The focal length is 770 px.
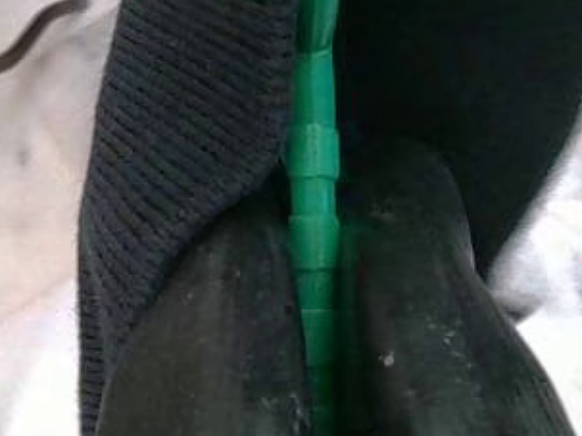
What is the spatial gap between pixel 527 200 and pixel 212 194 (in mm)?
56

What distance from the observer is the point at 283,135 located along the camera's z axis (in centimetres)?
7.1

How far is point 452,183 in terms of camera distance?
3.27 inches

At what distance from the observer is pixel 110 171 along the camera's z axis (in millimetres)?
81

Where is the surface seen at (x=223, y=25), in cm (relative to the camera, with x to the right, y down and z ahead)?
(-0.6, -1.8, 7.1)

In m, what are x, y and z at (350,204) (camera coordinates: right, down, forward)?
(0.006, -0.001, 0.076)

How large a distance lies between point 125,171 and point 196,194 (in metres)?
0.010

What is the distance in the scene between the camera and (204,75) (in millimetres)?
73

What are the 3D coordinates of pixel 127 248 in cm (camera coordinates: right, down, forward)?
(-1.7, 0.3, 7.8)

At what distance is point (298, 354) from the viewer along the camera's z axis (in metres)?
0.062

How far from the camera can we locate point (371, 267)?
68mm

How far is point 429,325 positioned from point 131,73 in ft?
0.132

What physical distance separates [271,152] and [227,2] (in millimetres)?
15

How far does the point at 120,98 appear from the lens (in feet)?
0.263

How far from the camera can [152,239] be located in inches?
2.97

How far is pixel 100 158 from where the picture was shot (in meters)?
0.083

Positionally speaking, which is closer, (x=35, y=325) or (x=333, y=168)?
(x=333, y=168)
